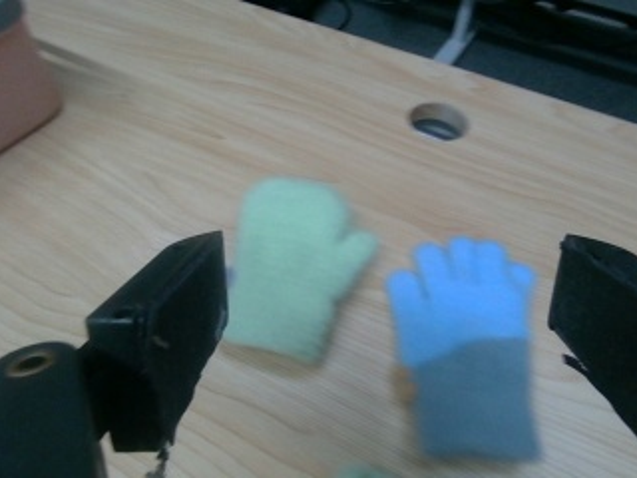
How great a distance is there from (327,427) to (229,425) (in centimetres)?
4.7

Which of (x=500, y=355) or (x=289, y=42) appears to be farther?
(x=289, y=42)

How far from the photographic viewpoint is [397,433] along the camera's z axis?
0.21m

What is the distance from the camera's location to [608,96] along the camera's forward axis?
53.54 inches

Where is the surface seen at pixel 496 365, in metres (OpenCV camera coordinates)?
(0.091, 0.064, 0.214)

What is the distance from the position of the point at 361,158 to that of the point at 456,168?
7.2cm

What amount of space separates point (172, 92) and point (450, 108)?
0.24m

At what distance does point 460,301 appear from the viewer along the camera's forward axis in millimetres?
241

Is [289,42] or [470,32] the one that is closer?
[289,42]

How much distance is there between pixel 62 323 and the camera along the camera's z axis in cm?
24.6

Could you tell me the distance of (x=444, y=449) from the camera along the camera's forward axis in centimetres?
19.1

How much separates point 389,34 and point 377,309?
1592 mm

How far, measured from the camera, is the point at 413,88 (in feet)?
1.25

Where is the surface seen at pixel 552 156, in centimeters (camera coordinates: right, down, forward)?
(18.4, -6.5, 32.8)

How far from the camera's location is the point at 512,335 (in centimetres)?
22.6

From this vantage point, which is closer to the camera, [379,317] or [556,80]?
[379,317]

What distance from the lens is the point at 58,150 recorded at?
0.33 meters

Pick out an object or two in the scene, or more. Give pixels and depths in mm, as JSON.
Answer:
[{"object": "green mitten", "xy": [293, 265], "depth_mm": 245}, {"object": "blue glove", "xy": [466, 337], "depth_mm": 226}]
